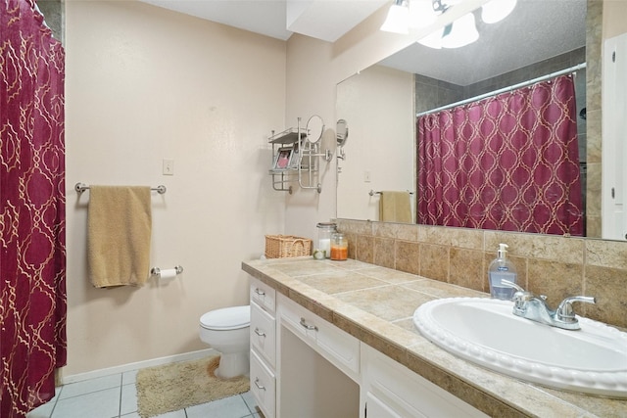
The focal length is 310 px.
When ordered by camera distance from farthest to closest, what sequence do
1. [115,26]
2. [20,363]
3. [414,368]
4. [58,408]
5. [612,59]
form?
[115,26], [58,408], [20,363], [612,59], [414,368]

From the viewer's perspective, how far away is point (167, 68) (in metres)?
2.15

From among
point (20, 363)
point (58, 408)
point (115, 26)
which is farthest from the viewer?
point (115, 26)

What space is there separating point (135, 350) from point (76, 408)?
0.42 m

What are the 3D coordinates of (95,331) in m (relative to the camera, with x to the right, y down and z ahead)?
(-1.38, 0.77, 1.95)

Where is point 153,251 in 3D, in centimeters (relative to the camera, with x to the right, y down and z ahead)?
(-109, 29, 210)

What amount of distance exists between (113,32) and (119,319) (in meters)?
1.86

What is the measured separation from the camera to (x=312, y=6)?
158 centimetres

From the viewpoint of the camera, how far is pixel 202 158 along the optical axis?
2268 millimetres

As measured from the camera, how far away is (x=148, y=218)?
2.02 meters

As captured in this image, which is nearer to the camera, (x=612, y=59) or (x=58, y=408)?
(x=612, y=59)

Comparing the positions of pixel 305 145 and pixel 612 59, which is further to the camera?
pixel 305 145

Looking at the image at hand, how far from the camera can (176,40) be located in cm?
219

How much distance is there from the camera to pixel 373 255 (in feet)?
5.36

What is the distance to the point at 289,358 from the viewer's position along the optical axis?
134cm

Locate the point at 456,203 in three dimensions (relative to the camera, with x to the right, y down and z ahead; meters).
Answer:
(0.58, -0.02, 1.25)

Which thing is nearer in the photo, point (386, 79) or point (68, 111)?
point (386, 79)

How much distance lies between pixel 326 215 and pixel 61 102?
1669 millimetres

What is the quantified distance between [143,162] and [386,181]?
5.28ft

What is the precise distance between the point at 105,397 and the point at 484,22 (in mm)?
2632

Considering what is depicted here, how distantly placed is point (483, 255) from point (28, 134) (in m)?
1.89

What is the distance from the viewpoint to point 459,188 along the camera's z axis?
1.25 metres

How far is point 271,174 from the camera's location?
2520mm
